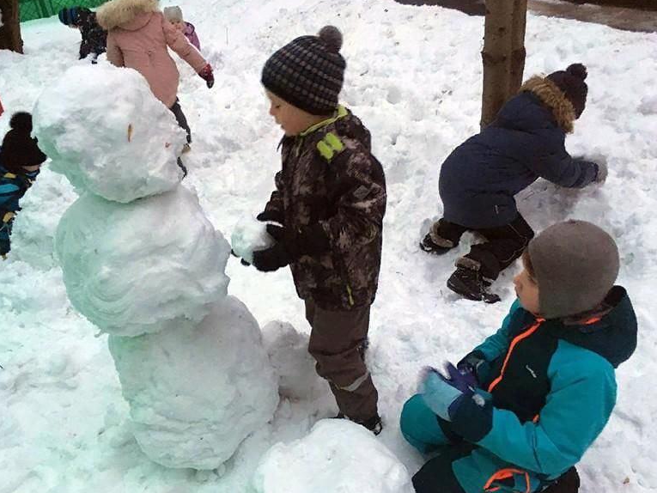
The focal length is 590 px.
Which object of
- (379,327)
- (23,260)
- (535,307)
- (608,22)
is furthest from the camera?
(608,22)

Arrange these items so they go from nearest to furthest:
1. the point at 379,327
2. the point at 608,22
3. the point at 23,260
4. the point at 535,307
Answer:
the point at 535,307 → the point at 379,327 → the point at 23,260 → the point at 608,22

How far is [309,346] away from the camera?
101 inches

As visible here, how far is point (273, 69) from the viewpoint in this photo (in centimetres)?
212

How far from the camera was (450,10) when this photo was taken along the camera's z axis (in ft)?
21.6

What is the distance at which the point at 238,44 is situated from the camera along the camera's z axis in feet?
24.4

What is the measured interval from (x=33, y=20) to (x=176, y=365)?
11.4 meters

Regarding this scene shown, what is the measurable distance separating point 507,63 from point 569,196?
95cm

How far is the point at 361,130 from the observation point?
7.26 feet

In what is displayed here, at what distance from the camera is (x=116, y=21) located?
4.78 meters

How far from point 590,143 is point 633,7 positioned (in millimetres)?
3619

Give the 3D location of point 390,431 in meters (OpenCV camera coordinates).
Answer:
(0.28, 0.84, 2.65)

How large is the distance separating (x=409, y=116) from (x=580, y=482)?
10.5 ft

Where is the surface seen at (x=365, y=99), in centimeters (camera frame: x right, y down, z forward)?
(33, -133, 530)

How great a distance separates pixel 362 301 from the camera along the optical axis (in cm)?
235

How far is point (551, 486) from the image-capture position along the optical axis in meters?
2.16

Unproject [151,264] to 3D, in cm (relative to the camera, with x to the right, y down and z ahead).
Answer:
(-59, 6, 196)

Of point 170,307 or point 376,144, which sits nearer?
point 170,307

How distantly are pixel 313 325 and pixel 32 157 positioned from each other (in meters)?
2.69

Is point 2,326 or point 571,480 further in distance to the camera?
point 2,326

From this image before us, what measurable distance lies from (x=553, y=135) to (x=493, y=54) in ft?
2.38

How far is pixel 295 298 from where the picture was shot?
12.0ft

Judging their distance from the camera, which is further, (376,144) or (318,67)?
(376,144)
